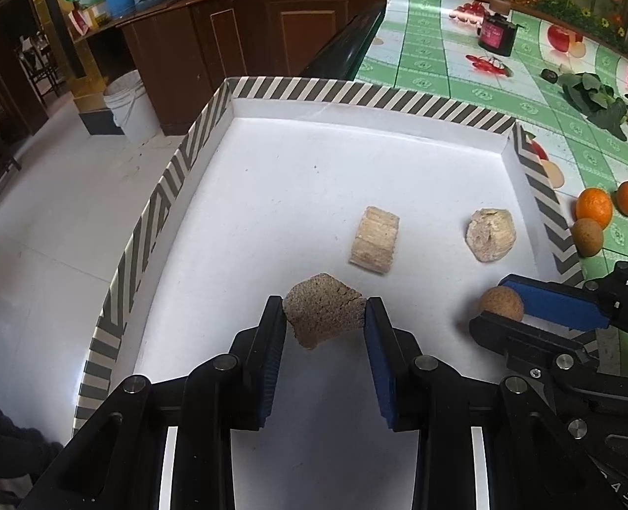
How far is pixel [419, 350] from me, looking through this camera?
roughly 8.7 cm

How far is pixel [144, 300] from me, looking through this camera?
roughly 12.7 cm

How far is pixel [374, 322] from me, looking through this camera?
roughly 10.2 cm

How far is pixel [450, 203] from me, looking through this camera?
roughly 17.6 cm

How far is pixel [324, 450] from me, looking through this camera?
roughly 11.1 cm

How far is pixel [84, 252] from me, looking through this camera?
roughly 111.5 cm

